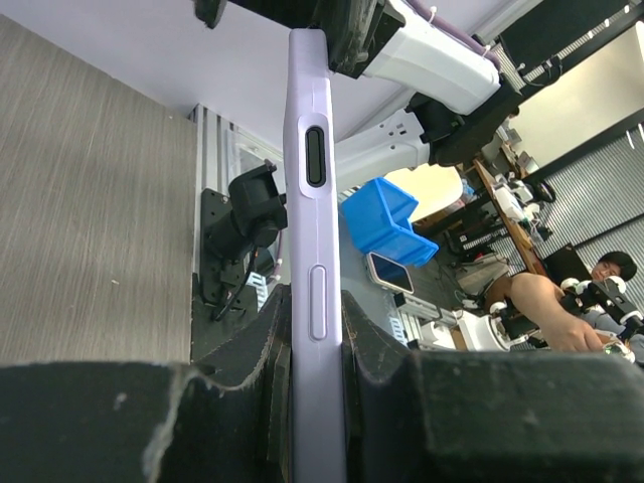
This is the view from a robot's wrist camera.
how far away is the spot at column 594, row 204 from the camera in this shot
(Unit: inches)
roughly 148.5 inches

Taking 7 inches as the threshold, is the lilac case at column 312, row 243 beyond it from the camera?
no

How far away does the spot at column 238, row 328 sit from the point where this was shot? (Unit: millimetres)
roughly 538 millimetres

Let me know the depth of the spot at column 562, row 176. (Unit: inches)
roughly 159.0 inches

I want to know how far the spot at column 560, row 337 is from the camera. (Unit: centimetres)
roughly 86.2 centimetres

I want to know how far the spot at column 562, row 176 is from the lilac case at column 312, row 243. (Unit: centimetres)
roughly 470.6 centimetres

